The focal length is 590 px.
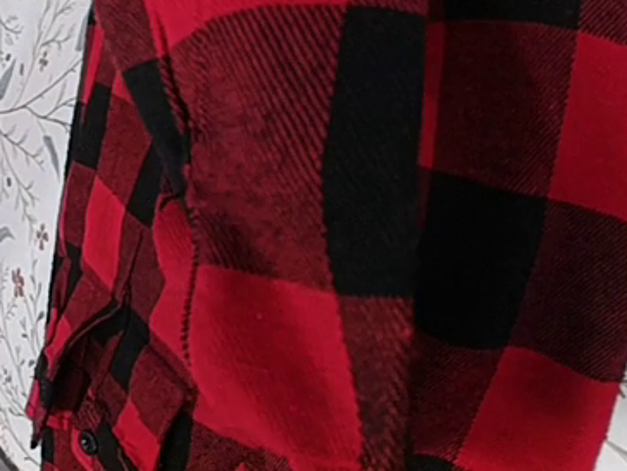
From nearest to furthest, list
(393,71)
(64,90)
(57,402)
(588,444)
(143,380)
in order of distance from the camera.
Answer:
(393,71) → (588,444) → (143,380) → (57,402) → (64,90)

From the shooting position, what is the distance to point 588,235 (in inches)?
5.08

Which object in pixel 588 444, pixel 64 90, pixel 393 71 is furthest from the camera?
pixel 64 90

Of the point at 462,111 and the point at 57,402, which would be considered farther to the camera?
the point at 57,402

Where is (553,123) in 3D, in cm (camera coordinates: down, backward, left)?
(-2.7, -13.0, -5.7)

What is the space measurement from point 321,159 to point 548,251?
0.065 m

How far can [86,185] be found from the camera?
259 mm

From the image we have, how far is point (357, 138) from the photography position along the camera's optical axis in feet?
0.335

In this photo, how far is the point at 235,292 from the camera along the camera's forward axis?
11.2 cm

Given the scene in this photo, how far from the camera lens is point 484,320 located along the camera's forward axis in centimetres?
14.2

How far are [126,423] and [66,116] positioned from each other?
163 mm

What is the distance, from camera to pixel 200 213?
116mm

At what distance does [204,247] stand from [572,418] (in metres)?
0.098

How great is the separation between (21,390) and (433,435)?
0.954ft

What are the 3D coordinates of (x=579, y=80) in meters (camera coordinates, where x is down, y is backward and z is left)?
(-0.038, -0.127, -0.063)

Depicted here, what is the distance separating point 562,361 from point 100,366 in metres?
0.200

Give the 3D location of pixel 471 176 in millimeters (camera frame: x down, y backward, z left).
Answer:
(-15, -142, -39)

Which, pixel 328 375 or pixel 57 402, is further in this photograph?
pixel 57 402

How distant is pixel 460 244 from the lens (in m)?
0.144

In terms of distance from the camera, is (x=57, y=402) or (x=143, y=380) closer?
(x=143, y=380)

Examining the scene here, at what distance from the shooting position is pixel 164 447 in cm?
22.5

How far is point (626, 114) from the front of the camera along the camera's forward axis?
4.83 inches

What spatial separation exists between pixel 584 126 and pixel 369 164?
61 millimetres
